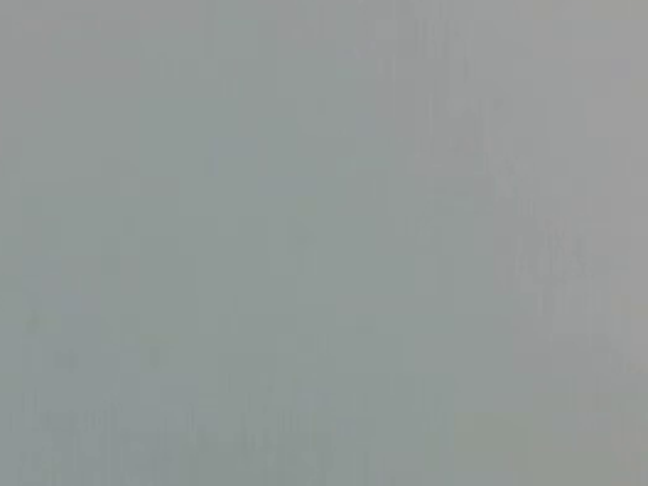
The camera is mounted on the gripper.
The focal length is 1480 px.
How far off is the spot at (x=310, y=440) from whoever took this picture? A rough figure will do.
63 cm

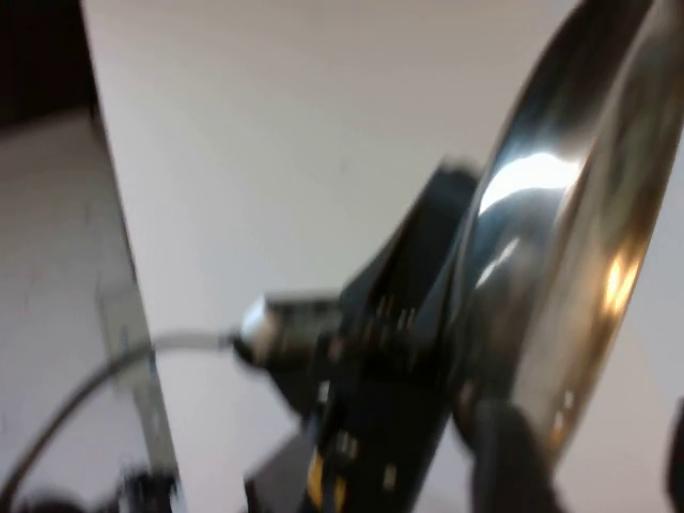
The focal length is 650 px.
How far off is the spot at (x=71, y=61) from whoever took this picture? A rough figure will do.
182 cm

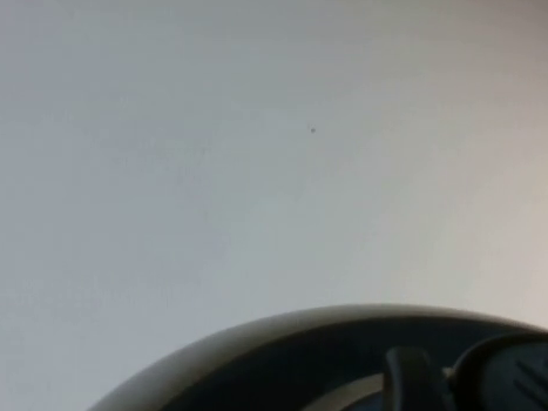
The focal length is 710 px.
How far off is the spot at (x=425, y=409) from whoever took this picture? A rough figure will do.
9 cm

